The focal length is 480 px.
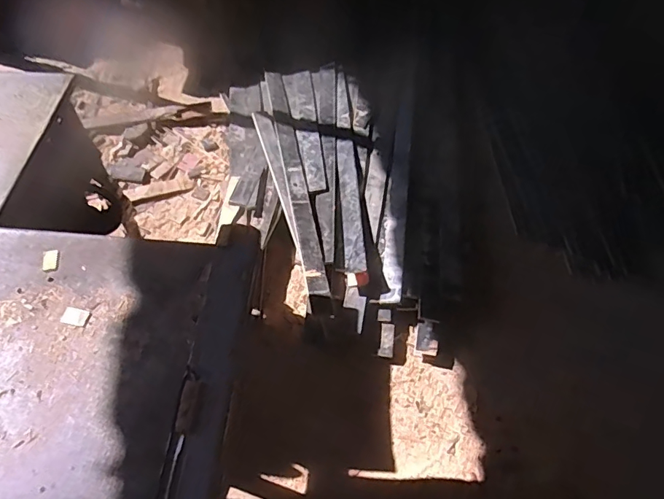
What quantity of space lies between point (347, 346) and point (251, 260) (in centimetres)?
79.7

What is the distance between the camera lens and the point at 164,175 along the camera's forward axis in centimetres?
192.8

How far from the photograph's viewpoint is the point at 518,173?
6.270ft

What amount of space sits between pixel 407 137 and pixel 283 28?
3.504 ft

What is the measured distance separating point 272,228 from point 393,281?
1.554 feet

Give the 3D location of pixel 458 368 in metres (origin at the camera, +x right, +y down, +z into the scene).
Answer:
(0.382, 0.362, 1.448)

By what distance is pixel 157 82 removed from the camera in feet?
7.360

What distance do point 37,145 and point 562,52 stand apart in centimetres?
188.0

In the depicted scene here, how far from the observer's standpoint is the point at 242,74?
239.7 cm

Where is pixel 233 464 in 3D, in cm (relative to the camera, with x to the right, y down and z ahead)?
(-27.5, 60.1, 129.3)

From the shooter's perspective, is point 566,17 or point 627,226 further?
point 566,17

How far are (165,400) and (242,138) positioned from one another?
4.803 feet

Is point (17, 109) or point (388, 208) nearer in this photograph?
point (17, 109)

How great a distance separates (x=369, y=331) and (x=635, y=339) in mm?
921

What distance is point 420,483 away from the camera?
127.0 cm

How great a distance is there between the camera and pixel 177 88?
2.231 meters

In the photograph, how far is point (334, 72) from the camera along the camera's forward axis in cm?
205.5

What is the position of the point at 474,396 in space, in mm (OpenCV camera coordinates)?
(421, 435, 1403)

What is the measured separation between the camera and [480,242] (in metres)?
1.711

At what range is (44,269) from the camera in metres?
0.756

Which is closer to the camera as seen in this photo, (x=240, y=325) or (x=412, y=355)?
(x=240, y=325)

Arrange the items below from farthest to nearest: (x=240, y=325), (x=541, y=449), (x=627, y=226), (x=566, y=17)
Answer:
(x=566, y=17) → (x=627, y=226) → (x=541, y=449) → (x=240, y=325)

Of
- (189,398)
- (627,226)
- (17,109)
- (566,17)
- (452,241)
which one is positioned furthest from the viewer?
(566,17)
